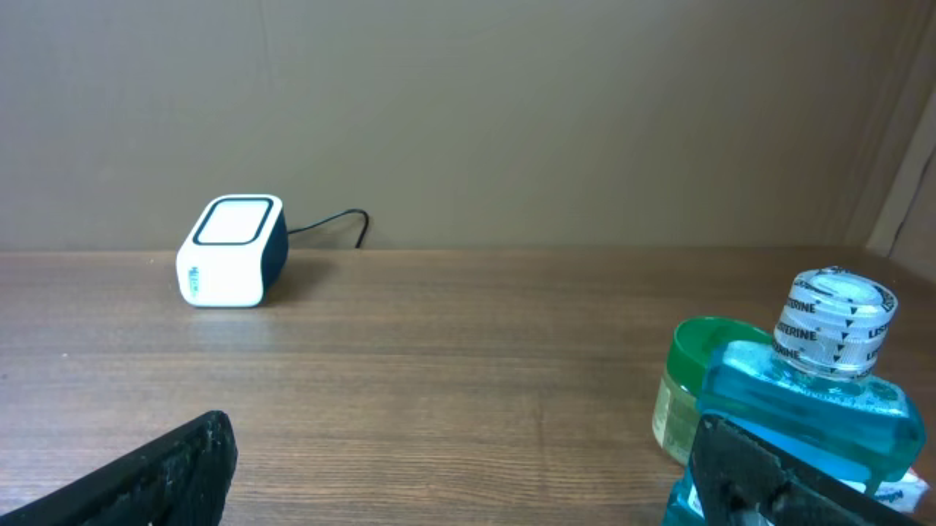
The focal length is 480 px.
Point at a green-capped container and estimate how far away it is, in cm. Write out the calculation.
Position in the image: (704, 333)
Opposite edges: (653, 435), (734, 320)
Apparent size = sqrt((734 - 653)^2 + (435 - 320)^2) = 141 px
Real size: about 9.6 cm
Depth = focal length * real size / apparent size = 480 * 9.6 / 141 = 32.7 cm
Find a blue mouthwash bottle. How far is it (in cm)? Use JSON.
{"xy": [794, 387], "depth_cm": 18.9}
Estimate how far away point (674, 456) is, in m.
0.314
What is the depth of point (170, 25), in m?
0.530
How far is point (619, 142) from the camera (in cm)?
58.7
